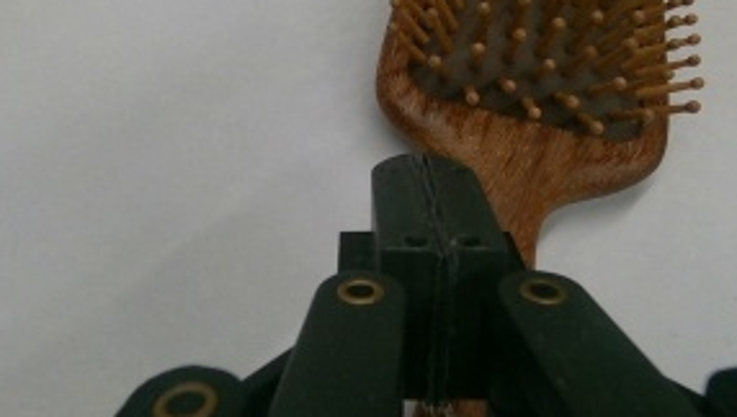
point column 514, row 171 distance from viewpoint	132 millimetres
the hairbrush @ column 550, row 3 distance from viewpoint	145 millimetres
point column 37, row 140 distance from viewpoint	150 millimetres
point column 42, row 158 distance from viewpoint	148 millimetres
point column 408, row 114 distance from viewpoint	139 millimetres
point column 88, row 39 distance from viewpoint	167 millimetres
